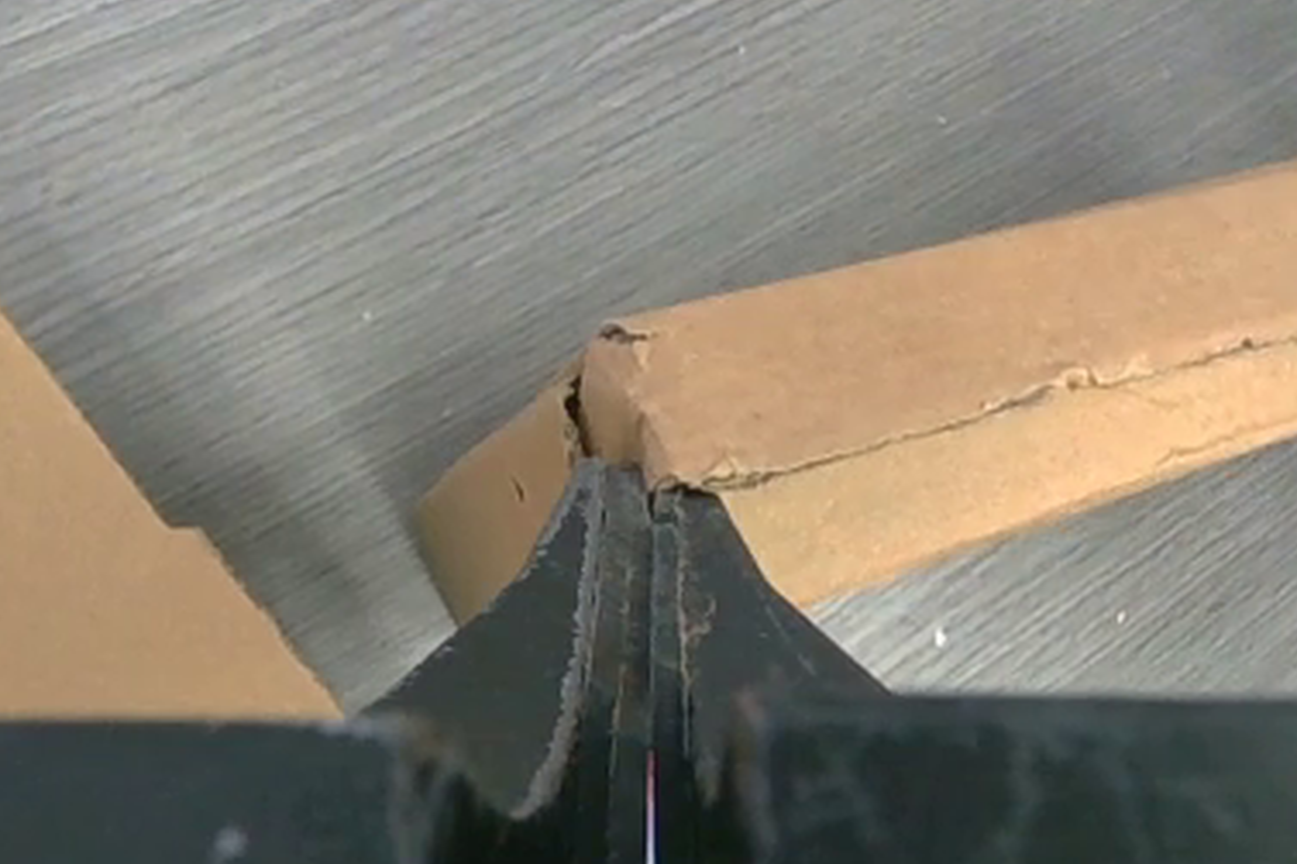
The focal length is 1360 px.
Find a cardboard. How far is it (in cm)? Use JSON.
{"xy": [899, 411], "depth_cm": 15.6}
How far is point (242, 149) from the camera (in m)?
0.273
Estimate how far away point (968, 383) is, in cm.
16.1
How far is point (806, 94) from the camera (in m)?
0.316
